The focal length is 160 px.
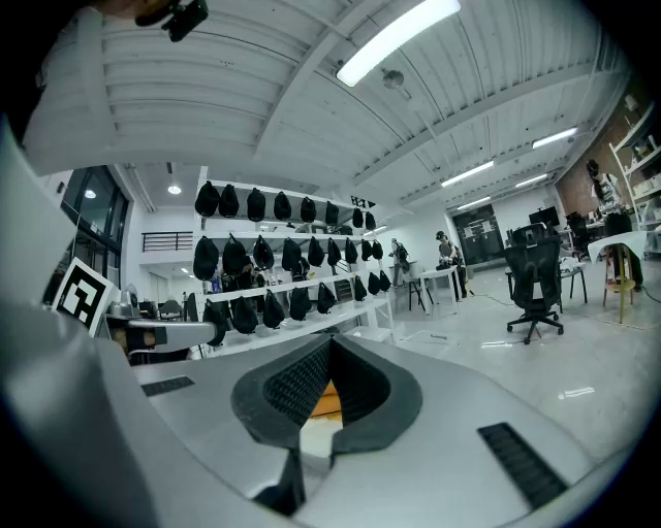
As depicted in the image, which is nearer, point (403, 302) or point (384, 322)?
point (384, 322)

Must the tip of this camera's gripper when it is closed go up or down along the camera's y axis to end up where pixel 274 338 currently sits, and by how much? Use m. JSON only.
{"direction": "down", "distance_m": 0.530}

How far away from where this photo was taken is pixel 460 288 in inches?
106.49

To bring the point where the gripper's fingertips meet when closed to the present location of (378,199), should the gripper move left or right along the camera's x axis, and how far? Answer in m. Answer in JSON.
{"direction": "right", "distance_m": 1.177}

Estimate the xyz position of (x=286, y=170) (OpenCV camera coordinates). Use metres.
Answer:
(-0.712, -1.434, 2.280)

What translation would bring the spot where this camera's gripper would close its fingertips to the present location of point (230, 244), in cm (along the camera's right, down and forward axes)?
(-64.2, -14.9, 81.1)

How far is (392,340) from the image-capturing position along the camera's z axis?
6.214ft

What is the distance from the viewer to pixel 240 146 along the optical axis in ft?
5.428

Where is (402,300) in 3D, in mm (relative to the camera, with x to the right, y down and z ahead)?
(1828, 1051, 3762)

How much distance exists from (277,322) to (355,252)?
41.58 inches

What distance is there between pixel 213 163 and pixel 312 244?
2011 mm

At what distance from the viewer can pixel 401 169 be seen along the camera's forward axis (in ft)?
9.123

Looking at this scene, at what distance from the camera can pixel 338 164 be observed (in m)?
2.508

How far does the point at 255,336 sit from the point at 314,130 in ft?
8.010

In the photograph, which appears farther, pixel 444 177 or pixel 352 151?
pixel 444 177

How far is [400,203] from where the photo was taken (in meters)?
4.195

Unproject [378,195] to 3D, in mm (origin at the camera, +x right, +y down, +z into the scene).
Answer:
(1158, -1570, 3586)

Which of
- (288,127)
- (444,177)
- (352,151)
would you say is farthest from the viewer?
(444,177)

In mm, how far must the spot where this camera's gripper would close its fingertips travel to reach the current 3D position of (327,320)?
1368

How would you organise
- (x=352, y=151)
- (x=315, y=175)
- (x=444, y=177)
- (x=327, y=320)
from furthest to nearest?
(x=444, y=177) → (x=315, y=175) → (x=352, y=151) → (x=327, y=320)

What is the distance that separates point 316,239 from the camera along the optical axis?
147.9 centimetres

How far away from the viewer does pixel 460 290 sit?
269.8 cm

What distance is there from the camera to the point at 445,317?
7.250ft

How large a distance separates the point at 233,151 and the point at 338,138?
57.69 inches

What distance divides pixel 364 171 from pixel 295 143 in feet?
4.644

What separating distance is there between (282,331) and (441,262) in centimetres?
315.9

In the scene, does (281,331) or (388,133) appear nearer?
(281,331)
